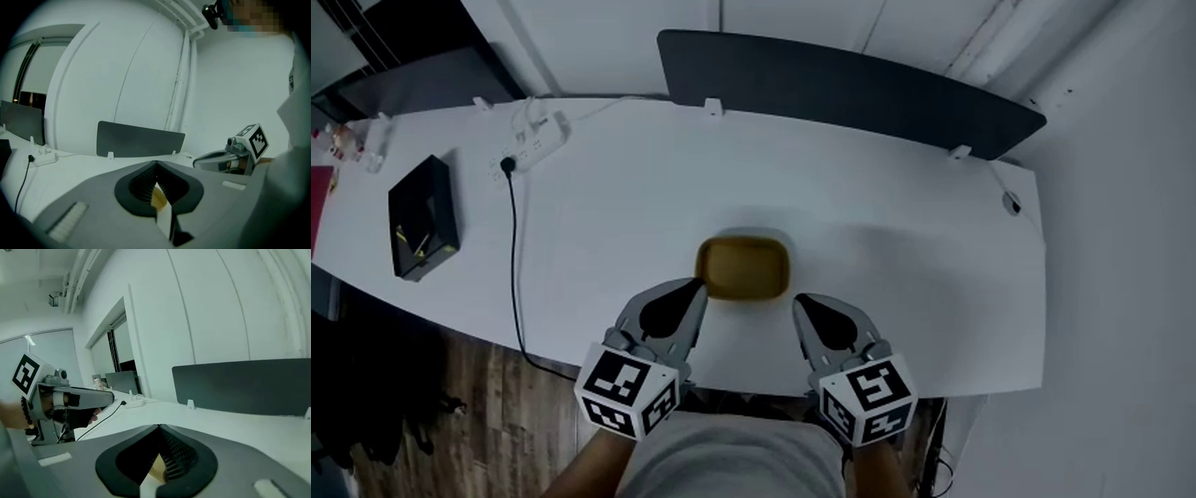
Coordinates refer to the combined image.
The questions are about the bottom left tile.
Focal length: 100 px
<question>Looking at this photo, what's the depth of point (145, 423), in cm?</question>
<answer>Close to 50.2 cm.</answer>
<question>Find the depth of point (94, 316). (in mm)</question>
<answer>About 1482 mm.</answer>
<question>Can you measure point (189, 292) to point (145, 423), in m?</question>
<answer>Just about 0.796 m.</answer>
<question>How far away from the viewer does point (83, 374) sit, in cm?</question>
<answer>229.5 cm, roughly.</answer>
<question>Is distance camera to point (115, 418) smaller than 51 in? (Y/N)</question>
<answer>Y</answer>
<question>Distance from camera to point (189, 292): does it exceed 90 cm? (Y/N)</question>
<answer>N</answer>
